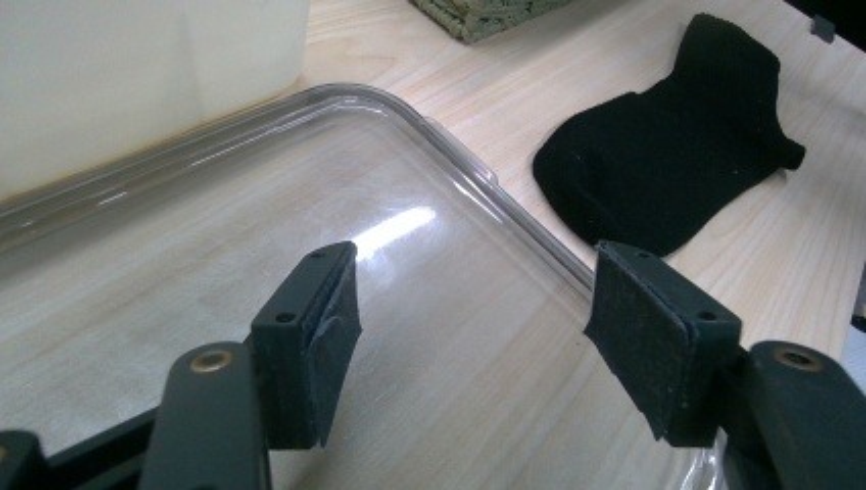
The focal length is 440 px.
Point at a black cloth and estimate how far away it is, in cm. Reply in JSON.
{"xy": [644, 164], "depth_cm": 21.8}
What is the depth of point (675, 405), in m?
0.07
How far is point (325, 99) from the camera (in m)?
0.19
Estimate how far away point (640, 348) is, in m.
0.08
